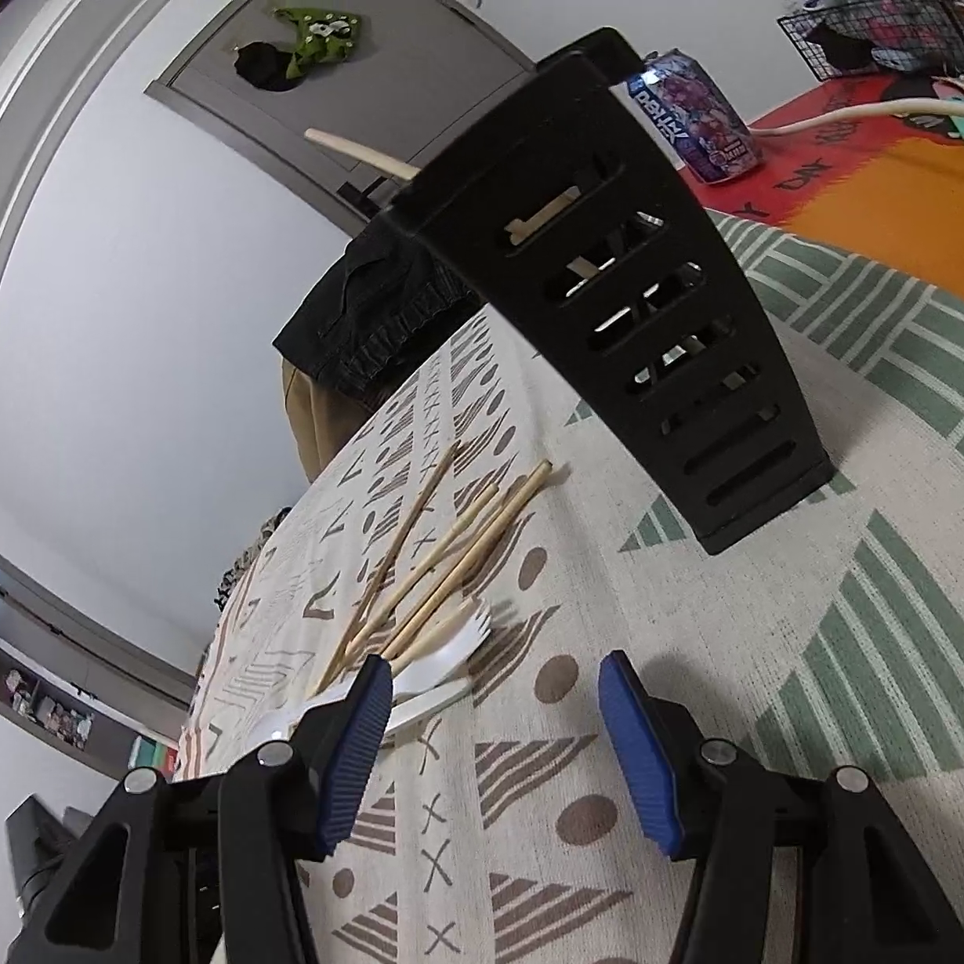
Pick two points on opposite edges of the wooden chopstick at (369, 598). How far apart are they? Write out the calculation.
True size ≈ 17.2 cm
Endpoints: (317, 693), (455, 442)
Size in pixels = √((455 − 317)² + (693 − 442)²) = 286 px
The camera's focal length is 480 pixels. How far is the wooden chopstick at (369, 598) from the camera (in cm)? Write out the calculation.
Distance from the camera = focal length × true size ÷ size in pixels = 480 × 17.2 ÷ 286 = 28.9 cm
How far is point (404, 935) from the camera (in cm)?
12.3
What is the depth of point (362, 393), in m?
0.560
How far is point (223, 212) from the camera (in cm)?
118.3
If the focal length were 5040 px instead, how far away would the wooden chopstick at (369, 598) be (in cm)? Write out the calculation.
Distance from the camera = focal length × true size ÷ size in pixels = 5040 × 17.2 ÷ 286 = 303.1 cm
